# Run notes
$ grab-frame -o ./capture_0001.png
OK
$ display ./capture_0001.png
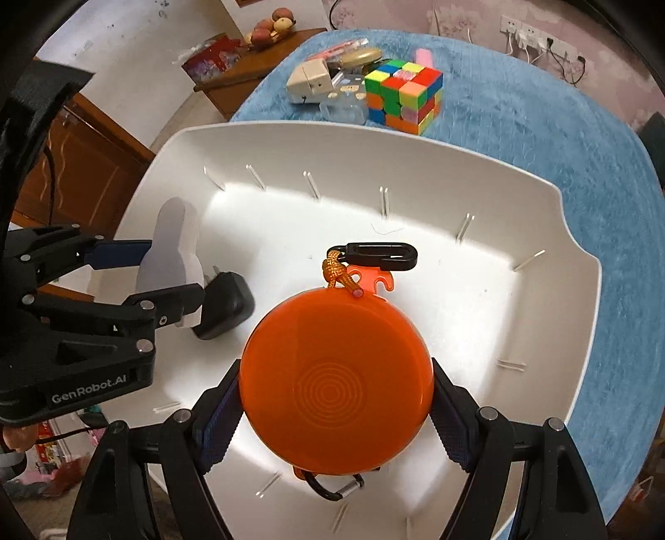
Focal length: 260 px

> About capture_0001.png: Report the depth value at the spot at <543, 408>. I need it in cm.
about 8.2 centimeters
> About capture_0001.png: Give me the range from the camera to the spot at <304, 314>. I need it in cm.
about 9.4 centimeters
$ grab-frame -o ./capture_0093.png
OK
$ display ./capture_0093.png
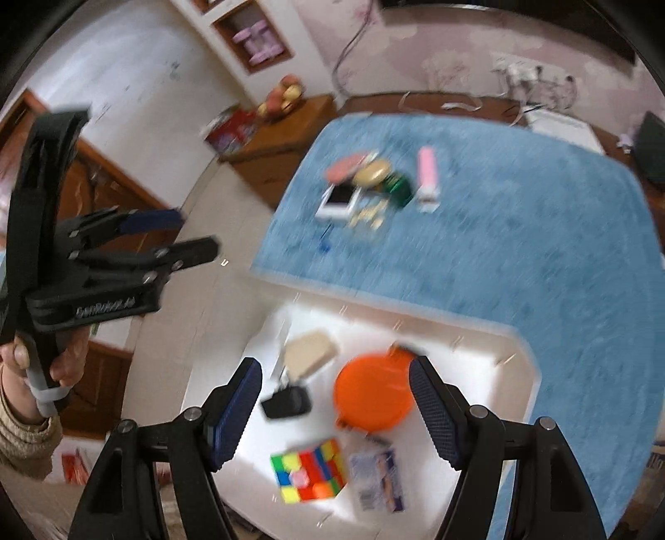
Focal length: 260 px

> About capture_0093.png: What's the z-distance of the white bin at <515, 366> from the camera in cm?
about 17.4 centimeters
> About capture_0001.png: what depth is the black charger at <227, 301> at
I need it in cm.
about 18.0 centimeters
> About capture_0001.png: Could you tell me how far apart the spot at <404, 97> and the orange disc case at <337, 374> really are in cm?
about 20.9 centimeters
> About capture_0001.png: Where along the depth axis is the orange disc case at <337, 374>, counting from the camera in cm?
about 9.1 centimeters
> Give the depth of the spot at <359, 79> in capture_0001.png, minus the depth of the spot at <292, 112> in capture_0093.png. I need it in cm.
-71.6 centimeters
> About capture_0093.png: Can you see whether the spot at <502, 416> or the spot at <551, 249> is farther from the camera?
the spot at <551, 249>
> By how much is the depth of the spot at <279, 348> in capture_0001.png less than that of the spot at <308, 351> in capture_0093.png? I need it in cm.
17.8 centimeters
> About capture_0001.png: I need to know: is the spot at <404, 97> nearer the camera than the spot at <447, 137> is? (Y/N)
Y
